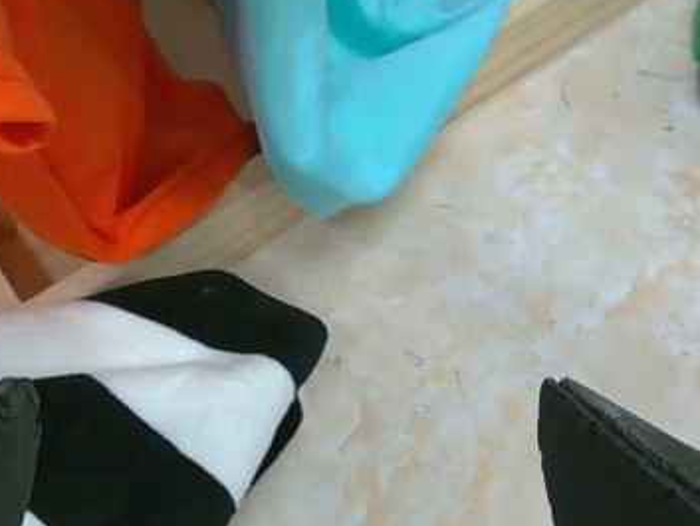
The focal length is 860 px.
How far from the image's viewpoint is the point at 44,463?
30.0cm

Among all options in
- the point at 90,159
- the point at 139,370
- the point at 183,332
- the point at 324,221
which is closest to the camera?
the point at 90,159

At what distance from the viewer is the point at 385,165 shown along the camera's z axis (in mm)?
404

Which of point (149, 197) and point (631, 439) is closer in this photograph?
point (631, 439)

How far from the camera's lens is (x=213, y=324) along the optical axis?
0.356 meters

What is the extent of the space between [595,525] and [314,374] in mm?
287

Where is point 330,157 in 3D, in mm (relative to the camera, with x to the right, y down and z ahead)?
(-9, -44, 361)

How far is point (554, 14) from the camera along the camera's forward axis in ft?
1.562

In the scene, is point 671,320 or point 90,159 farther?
point 671,320

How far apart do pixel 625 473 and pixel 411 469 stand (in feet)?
0.895

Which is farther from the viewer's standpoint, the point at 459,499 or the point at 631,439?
the point at 459,499

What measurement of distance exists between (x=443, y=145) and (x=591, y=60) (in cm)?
10.7

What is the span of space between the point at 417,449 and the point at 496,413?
1.58 inches

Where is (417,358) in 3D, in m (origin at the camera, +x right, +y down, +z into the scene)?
(0.031, 0.045, 0.409)

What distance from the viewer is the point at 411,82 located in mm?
428

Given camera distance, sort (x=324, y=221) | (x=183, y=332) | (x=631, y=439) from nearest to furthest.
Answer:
(x=631, y=439), (x=183, y=332), (x=324, y=221)

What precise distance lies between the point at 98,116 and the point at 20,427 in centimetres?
18.6

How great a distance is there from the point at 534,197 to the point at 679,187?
74 mm

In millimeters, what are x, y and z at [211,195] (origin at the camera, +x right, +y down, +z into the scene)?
(-63, -30, 386)

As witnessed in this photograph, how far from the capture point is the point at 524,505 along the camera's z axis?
0.369 metres

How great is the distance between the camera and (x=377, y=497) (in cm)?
37.3

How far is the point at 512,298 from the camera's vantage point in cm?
42.5

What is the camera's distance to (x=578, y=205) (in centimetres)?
45.4
